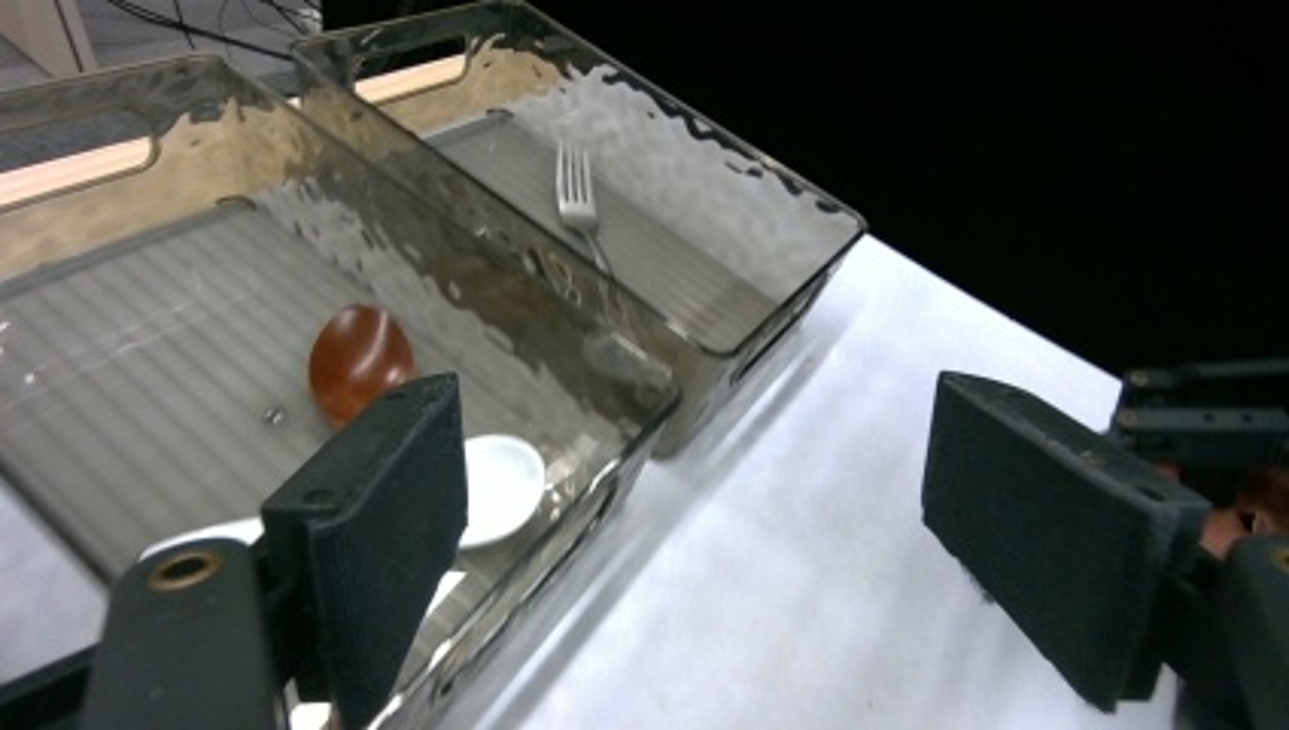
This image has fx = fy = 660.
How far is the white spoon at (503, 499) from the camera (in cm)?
26.3
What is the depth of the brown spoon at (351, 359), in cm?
26.4
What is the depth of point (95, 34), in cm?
144.6
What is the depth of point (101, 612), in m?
0.206
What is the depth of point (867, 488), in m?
0.328
